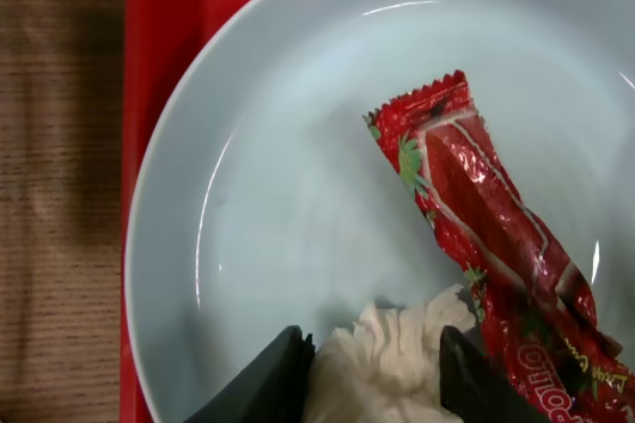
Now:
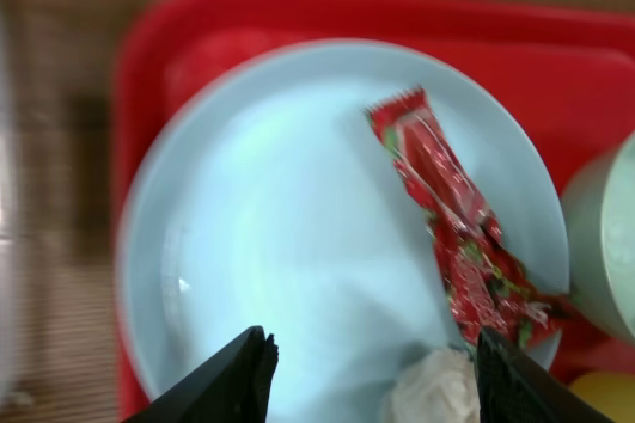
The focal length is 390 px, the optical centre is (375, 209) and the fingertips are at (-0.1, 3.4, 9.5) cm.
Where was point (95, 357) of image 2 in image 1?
[93, 373]
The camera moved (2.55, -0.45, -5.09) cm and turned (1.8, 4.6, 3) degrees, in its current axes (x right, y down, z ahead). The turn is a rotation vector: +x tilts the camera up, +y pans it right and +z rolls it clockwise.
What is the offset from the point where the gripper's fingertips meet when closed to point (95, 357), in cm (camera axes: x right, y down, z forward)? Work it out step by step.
Same point in image 1: (93, 373)
Lens distortion: small
With the camera's turn undone = (93, 373) rotated by (-1.8, -4.6, -3) degrees = (48, 416)
Parallax in y = 416 - 357 = 59 px
Pixels from centre = 416 - 209 = 207 px
Depth = (focal length * move down - pixels from centre * move ahead) / parallax = (390 * (-0.45) - 207 * (-5.09)) / 59 = (-175.5 - (-1053.63)) / 59 = 878.13 / 59 = 14.9 cm
Right of the camera ~ -10.9 cm
Down from the camera ~ 5.7 cm
Offset = (right, down, depth) - fingertips = (-10.9, 5.7, 14.9) - (-0.1, 3.4, 9.5) = (-10.8, 2.3, 5.4) cm
Between the fingers? no
